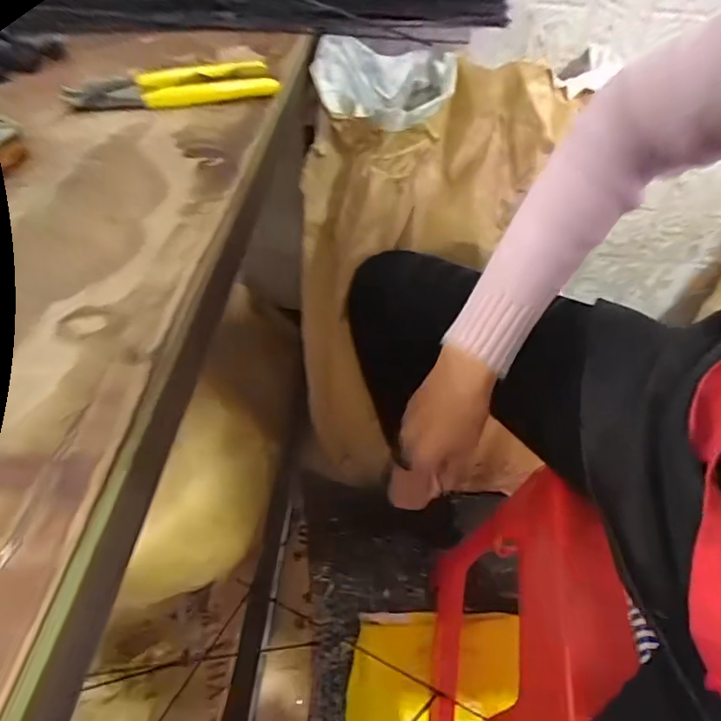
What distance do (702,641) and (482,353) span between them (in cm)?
22.0

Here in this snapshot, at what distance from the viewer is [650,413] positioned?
382 millimetres

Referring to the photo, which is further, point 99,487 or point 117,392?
point 117,392

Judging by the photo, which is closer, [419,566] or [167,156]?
[167,156]

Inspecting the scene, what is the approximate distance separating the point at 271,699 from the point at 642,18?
1056mm

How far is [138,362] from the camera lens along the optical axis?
238 mm

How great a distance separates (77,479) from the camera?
19.7cm

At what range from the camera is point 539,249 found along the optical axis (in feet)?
1.259

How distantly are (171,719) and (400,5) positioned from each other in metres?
0.965

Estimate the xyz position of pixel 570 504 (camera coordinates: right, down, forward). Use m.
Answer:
(0.208, 0.142, 0.500)

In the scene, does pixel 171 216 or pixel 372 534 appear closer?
pixel 171 216

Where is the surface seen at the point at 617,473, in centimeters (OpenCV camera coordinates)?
(19.5, 8.5, 38.4)

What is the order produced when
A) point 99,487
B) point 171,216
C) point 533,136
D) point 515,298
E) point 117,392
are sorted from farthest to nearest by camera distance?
point 533,136, point 515,298, point 171,216, point 117,392, point 99,487

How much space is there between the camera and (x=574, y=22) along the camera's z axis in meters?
0.636

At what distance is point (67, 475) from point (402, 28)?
1.829ft

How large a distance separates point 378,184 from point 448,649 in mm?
720

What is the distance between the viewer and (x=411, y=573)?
2.894 ft

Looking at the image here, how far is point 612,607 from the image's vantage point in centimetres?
43.7

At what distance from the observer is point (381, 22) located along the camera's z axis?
1.741 feet

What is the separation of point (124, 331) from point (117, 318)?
0.42 inches

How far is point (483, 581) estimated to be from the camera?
0.894m

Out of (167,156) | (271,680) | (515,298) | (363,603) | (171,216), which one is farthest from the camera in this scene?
(363,603)

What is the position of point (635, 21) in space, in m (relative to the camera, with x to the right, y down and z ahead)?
(0.343, -0.424, 0.633)
